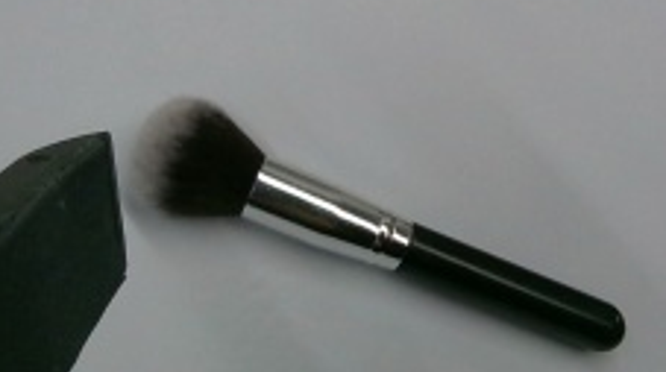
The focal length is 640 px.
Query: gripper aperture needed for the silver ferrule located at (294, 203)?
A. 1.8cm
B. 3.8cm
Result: A. 1.8cm
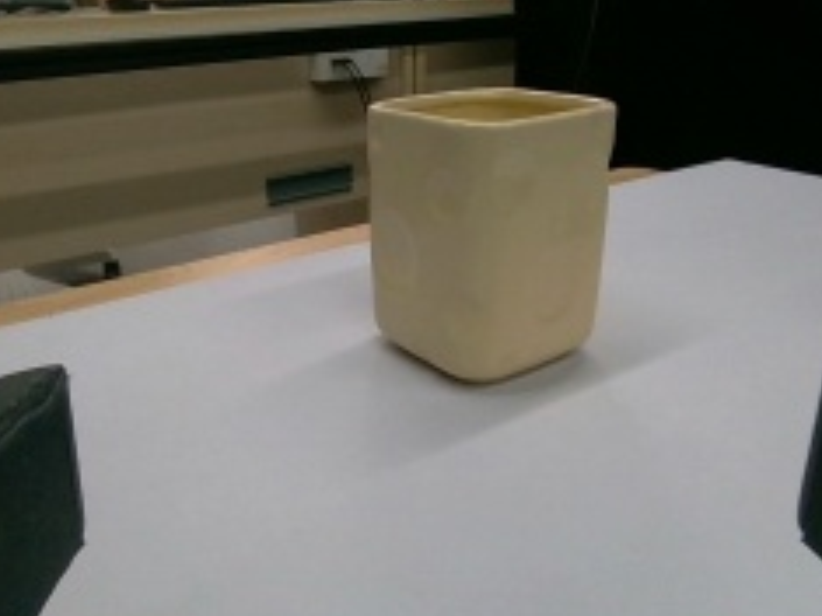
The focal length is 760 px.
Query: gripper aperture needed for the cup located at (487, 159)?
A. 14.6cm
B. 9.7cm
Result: B. 9.7cm
